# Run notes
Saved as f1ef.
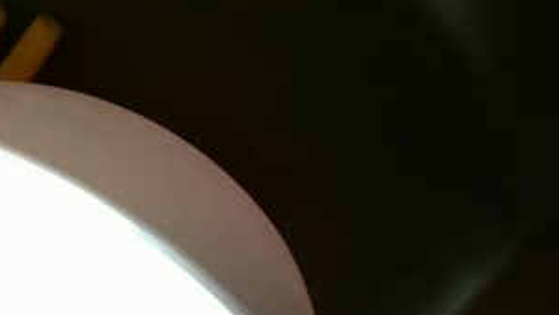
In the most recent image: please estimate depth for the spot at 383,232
4.4 inches
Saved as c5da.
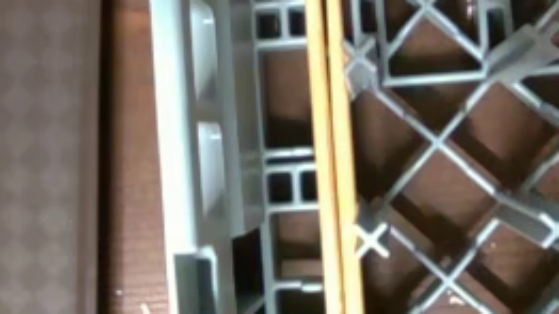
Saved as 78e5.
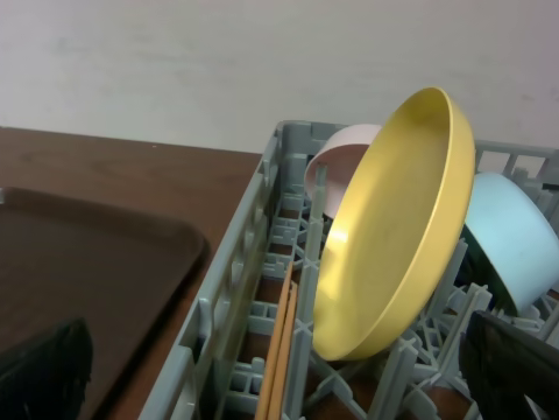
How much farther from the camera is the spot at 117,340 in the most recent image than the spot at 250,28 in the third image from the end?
7.3 inches
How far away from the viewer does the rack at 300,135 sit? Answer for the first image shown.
4.3 inches
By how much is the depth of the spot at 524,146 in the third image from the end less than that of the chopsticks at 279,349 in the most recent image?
6.8 inches
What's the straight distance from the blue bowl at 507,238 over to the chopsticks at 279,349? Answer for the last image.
7.1 inches
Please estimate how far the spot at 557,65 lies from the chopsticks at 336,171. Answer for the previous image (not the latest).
3.8 inches
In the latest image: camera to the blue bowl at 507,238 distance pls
10.6 inches
